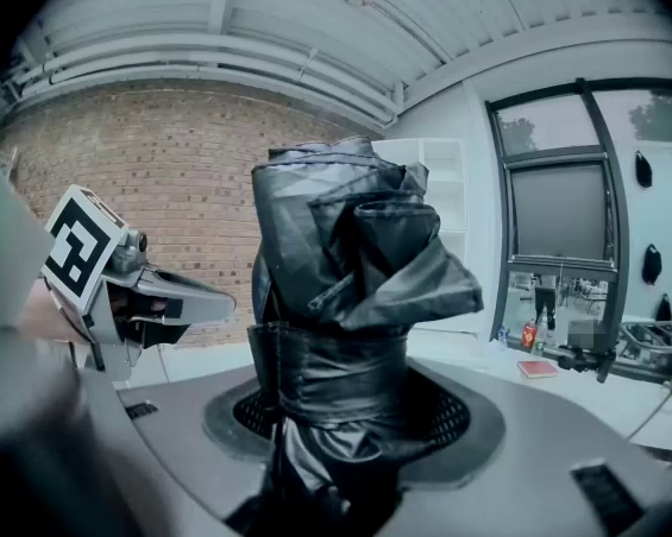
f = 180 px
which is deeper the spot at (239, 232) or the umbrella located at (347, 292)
spot at (239, 232)

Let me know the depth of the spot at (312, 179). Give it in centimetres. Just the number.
6.9

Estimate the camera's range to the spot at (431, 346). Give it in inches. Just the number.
25.3

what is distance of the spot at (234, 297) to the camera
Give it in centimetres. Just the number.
127.4

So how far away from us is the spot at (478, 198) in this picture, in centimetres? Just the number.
95.8

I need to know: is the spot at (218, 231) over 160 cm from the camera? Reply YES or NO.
NO

